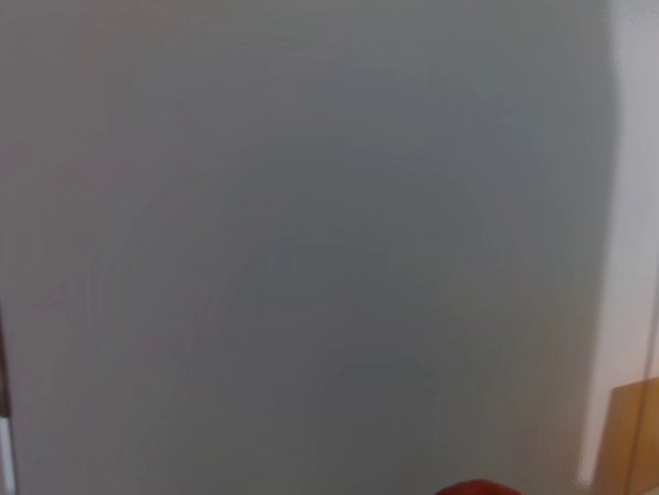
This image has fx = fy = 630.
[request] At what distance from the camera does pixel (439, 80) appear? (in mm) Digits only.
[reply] 284
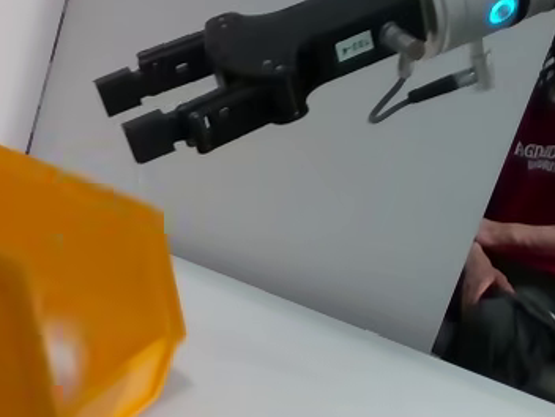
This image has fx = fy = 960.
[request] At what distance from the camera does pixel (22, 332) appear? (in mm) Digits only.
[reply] 382
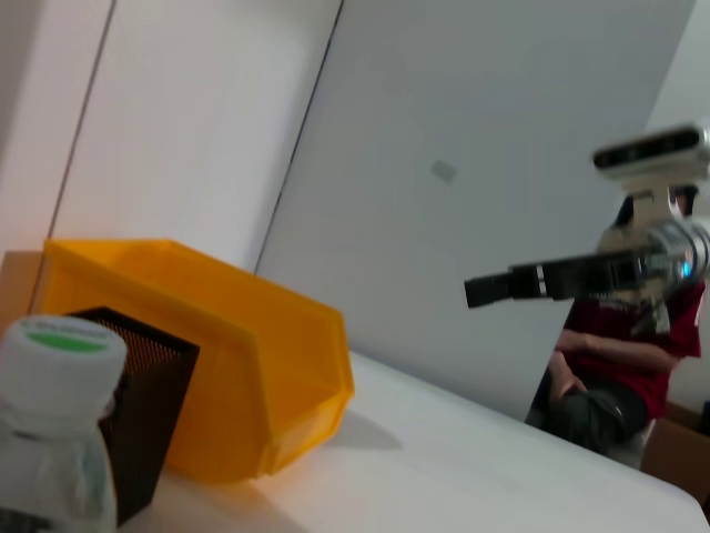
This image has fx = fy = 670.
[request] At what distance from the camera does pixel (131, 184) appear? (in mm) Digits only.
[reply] 595
